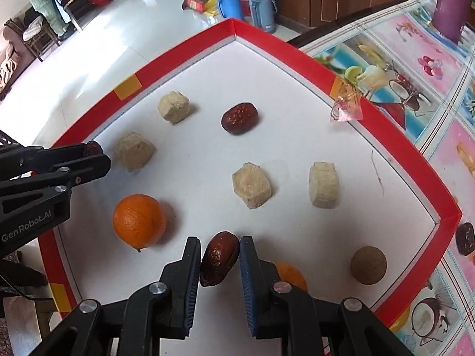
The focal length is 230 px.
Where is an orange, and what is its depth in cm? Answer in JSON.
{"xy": [139, 220], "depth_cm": 12.6}
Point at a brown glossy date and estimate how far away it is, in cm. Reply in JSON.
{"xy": [219, 258], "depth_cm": 11.3}
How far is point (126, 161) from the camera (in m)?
0.159
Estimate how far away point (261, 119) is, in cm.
16.9
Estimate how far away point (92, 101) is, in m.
1.468
